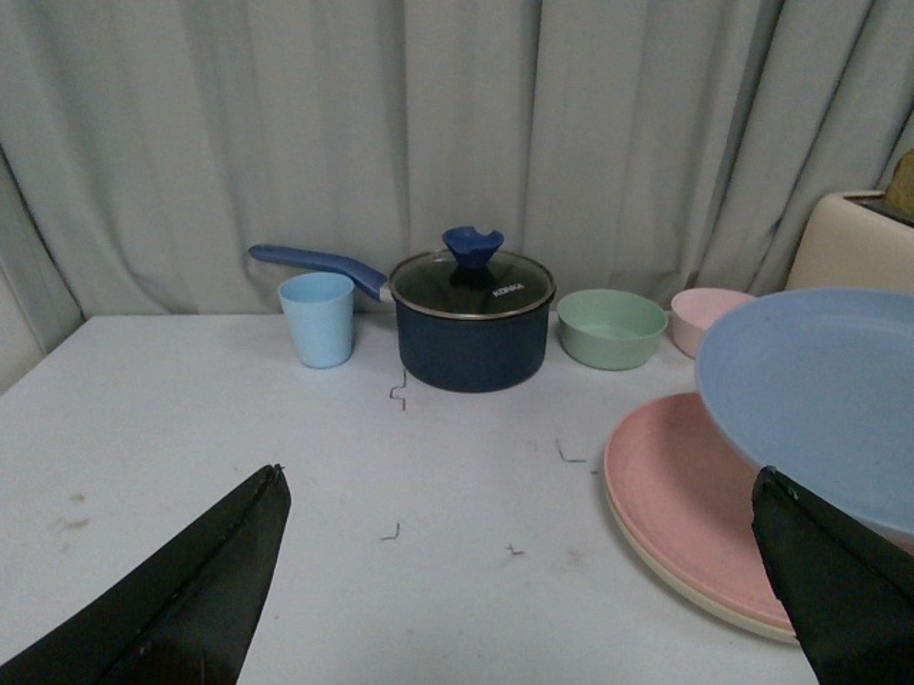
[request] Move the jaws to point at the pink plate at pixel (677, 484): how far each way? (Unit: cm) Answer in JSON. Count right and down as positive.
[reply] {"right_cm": 16.3, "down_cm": 24.0}
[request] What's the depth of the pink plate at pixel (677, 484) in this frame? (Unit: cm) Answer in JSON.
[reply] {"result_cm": 43.9}
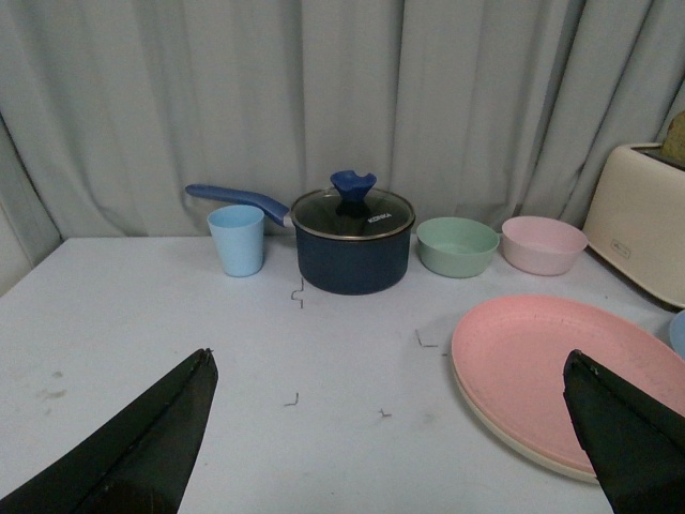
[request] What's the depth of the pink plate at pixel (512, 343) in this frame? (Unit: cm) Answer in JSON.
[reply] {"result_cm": 46.8}
